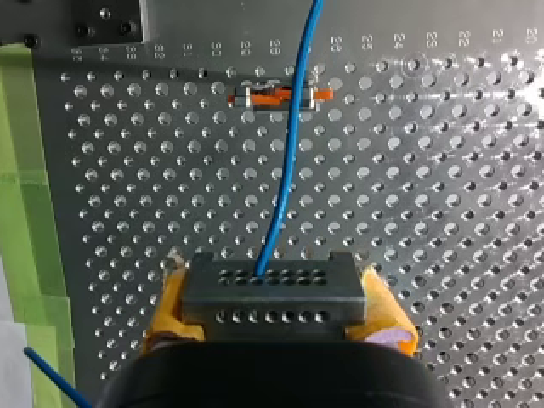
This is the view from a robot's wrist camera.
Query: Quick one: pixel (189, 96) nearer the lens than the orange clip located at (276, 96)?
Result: No.
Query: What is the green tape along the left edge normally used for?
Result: Masking or marking surfaces
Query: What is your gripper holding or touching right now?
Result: The gripper appears to be holding a blue cable.
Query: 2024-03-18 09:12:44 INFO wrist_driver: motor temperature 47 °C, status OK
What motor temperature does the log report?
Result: 47 °C
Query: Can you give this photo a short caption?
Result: Blue cable over a perforated metal panel
